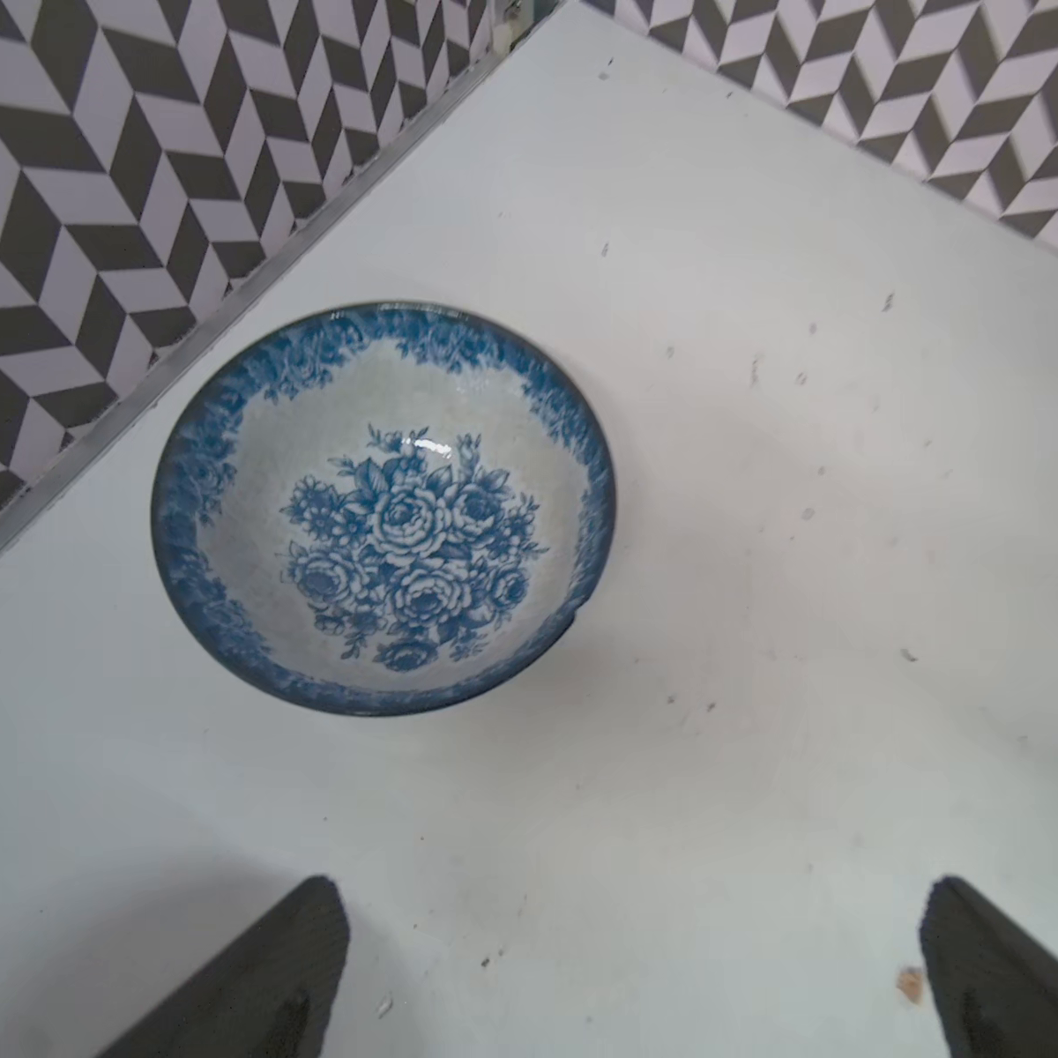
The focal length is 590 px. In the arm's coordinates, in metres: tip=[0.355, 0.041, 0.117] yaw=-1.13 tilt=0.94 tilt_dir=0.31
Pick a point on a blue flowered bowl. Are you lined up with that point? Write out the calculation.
Blue flowered bowl: at (384, 507)
Going straight down, the gripper lands at: (519, 870)
Gap right in the image ≈ -0.062 m
Gap up in the image ≈ 0.127 m
Image right, in the arm's axes = (cos(yaw), sin(yaw)) = (cos(-1.13), sin(-1.13)) = (0.427, -0.904)
Image up, in the arm's axes = (-sin(yaw), cos(yaw)) = (0.904, 0.427)
Move = gap right × image right + gap up × image up = -0.062 × (0.427, -0.904) + 0.127 × (0.904, 0.427) = (0.088, 0.110) m
New position = tip + move = (0.355, 0.041) + (0.088, 0.110) = (0.443, 0.151) m
Length of the move = √(0.088² + 0.110²) = 0.141 m
Lined up (within 0.02 m)? 0.141 ≥ 0.02, so no
